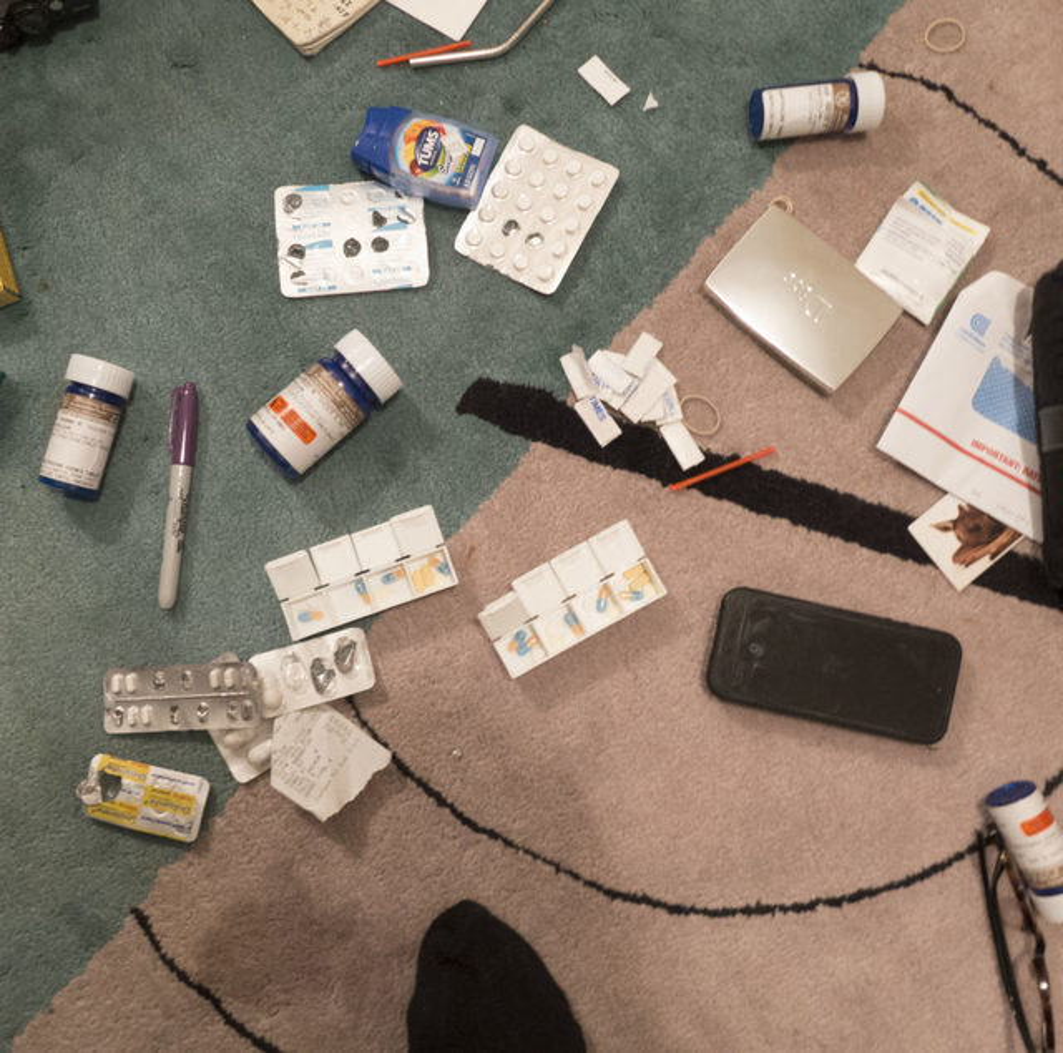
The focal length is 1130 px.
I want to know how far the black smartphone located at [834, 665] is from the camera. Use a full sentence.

In camera coordinates, the black smartphone located at [834, 665] has a depth of 27.0 inches.

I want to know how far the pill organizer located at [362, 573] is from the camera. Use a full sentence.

In camera coordinates, the pill organizer located at [362, 573] has a depth of 26.6 inches.

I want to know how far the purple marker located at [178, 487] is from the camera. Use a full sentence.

In camera coordinates, the purple marker located at [178, 487] has a depth of 26.3 inches.

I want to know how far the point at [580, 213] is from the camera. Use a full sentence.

In camera coordinates, the point at [580, 213] has a depth of 27.4 inches.

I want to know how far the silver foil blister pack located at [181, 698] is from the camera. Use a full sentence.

In camera coordinates, the silver foil blister pack located at [181, 698] has a depth of 25.8 inches.

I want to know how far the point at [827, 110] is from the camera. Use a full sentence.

In camera coordinates, the point at [827, 110] has a depth of 27.2 inches.

